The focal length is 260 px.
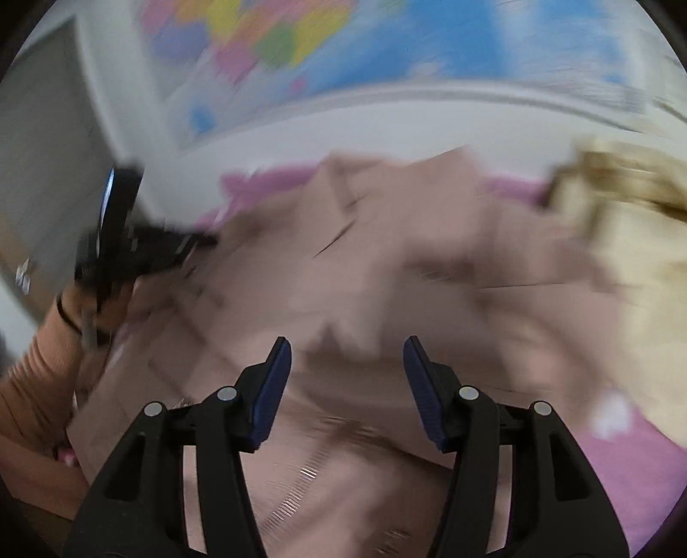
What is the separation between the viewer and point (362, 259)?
0.28m

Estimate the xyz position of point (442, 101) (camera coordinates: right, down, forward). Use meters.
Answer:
(0.109, -0.191, 0.229)

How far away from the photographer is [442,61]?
0.631 feet

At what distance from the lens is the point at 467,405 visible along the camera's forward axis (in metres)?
0.06

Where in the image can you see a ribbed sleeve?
[39, 369]

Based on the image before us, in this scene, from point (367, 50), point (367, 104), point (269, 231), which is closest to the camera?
point (367, 50)

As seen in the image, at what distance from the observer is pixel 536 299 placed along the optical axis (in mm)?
147

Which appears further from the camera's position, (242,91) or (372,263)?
(242,91)

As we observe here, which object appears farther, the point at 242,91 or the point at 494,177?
the point at 242,91

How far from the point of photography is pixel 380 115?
28.3 cm

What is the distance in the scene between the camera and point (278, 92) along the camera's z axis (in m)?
0.33

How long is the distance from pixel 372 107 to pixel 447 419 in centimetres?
33.0

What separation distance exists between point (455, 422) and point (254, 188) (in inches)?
21.60

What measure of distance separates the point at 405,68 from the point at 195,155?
22.63 inches

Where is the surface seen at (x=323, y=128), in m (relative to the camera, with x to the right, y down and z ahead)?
(-0.027, -0.212, 0.342)

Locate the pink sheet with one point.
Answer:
[636,468]

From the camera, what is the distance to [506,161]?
0.23 metres

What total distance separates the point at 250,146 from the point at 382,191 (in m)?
0.30

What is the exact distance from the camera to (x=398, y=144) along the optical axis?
300 millimetres
